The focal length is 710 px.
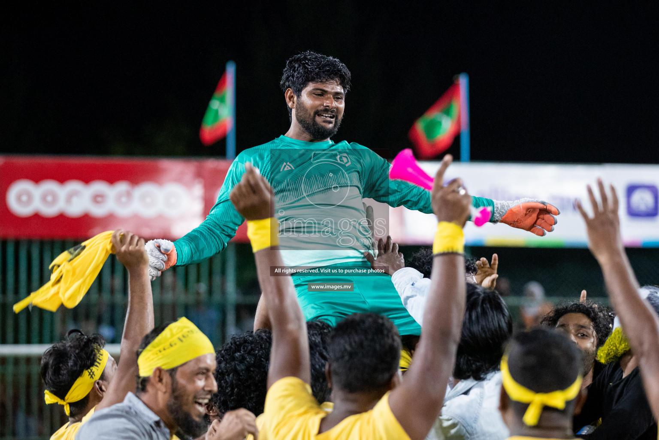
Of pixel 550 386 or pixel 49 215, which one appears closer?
pixel 550 386

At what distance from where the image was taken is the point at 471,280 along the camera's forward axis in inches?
166

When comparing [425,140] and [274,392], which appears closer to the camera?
[274,392]

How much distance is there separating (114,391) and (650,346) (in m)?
2.25

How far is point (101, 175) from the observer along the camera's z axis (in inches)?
358

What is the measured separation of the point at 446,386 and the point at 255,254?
82 cm

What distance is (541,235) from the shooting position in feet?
13.7

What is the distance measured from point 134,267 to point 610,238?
205 cm

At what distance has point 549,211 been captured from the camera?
4.08m

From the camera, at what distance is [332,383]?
2.40m

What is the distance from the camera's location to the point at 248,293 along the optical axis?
37.1 ft

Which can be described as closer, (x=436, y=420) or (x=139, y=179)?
(x=436, y=420)

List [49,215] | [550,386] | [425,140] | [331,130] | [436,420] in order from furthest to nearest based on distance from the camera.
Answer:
[425,140] → [49,215] → [331,130] → [436,420] → [550,386]

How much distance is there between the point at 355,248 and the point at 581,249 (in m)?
16.2

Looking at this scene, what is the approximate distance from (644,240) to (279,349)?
29.9 ft

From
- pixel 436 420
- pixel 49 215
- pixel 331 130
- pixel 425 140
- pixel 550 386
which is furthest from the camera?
pixel 425 140

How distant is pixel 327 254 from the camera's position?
4012mm

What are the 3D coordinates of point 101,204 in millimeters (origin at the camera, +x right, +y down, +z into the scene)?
(-2920, -195, 9055)

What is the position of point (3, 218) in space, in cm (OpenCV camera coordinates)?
(-408, -1, 887)

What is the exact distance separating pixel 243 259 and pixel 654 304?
45.3 ft

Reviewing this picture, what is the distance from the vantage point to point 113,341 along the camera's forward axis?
9281 millimetres

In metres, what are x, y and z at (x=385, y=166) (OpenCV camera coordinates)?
(0.35, -0.33, 4.37)

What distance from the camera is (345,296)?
3.95 m
